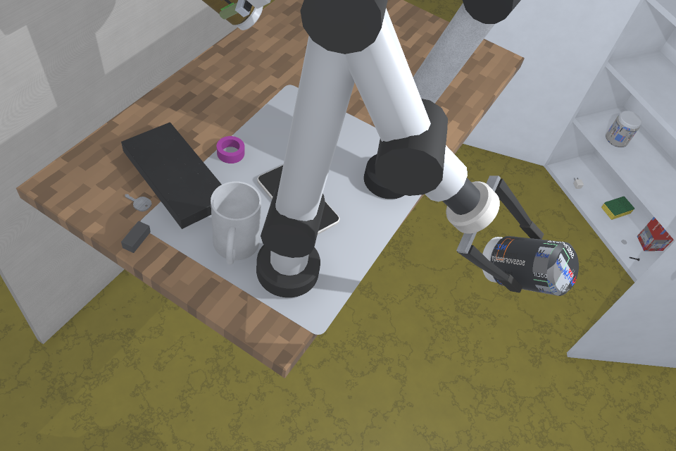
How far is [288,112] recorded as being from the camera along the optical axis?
46.90 inches

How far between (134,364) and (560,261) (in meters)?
1.275

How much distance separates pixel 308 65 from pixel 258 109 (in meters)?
0.570

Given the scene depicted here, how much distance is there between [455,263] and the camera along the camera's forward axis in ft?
6.691

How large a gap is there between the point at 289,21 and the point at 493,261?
2.551ft

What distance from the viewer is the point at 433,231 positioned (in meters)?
2.107

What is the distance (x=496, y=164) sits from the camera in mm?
2338

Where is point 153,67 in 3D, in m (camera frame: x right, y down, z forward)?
(-0.444, -0.381, 1.497)

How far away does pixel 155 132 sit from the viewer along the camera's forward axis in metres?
1.082

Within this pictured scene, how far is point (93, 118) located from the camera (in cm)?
140.4

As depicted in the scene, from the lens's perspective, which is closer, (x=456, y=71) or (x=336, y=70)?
(x=336, y=70)

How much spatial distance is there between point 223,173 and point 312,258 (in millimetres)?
247

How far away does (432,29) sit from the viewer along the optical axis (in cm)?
141.4

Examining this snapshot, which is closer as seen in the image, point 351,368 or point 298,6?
point 298,6

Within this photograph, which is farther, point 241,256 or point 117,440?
point 117,440

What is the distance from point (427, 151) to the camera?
646 millimetres

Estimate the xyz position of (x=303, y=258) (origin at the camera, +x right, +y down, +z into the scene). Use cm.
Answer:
(-5.1, 4.8, 90.9)
